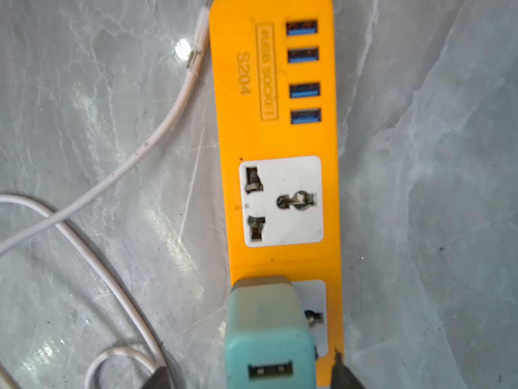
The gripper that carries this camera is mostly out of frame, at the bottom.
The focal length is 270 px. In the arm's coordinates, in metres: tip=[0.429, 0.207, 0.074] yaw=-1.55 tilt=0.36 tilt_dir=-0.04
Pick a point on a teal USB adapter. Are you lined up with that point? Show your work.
Teal USB adapter: at (271, 388)
Spot straight below the gripper: (254, 381)
Offset right in the picture: about 0.004 m
Offset up in the picture: about 0.011 m (measured in the arm's xy plane; from this camera angle, the point appears below the landing spot)
Picture right, in the arm's axes = (cos(yaw), sin(yaw)) = (cos(-1.55), sin(-1.55)) = (0.021, -1.000)
Picture up, in the arm's axes = (-sin(yaw), cos(yaw)) = (1.000, 0.021)
Move = offset right * picture right + offset up * picture up = 0.004 * (0.021, -1.000) + 0.011 * (1.000, 0.021) = (0.011, -0.004) m
Goal = tip + move = (0.429, 0.207) + (0.011, -0.004) = (0.440, 0.203) m
Length of the move = sqrt(0.011^2 + (-0.004)^2) = 0.012 m
Lined up (within 0.02 m)? 0.012 < 0.02, so yes
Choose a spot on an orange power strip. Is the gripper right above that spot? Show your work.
Orange power strip: at (276, 140)
Spot straight below the gripper: (254, 381)
Offset right in the picture: about 0.009 m
Offset up in the picture: about 0.083 m
Picture right, in the arm's axes = (cos(yaw), sin(yaw)) = (cos(-1.55), sin(-1.55)) = (0.021, -1.000)
Picture up, in the arm's axes = (-sin(yaw), cos(yaw)) = (1.000, 0.021)
Move = offset right * picture right + offset up * picture up = 0.009 * (0.021, -1.000) + 0.083 * (1.000, 0.021) = (0.083, -0.007) m
Goal = tip + move = (0.429, 0.207) + (0.083, -0.007) = (0.512, 0.200) m
Length of the move = sqrt(0.083^2 + (-0.007)^2) = 0.083 m
Lined up (within 0.02 m)? 0.083 >= 0.02, so no
